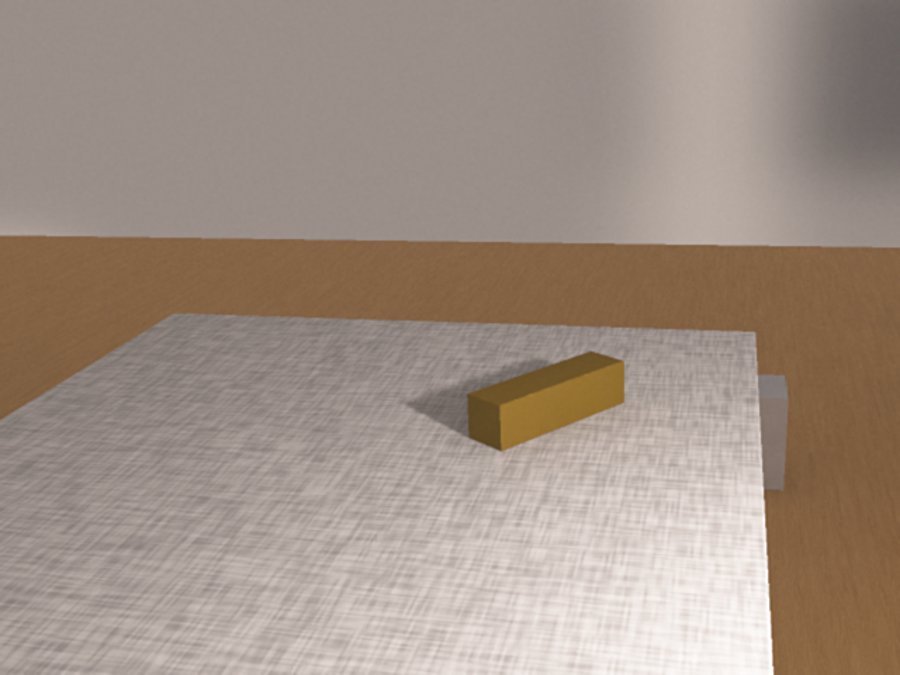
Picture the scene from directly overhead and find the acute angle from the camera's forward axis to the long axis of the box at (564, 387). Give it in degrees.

51

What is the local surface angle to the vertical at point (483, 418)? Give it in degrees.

0

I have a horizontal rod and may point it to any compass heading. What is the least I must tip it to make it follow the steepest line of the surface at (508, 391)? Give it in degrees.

0

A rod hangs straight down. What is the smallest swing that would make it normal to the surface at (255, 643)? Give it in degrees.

0

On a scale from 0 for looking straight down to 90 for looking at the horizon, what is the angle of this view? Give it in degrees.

72

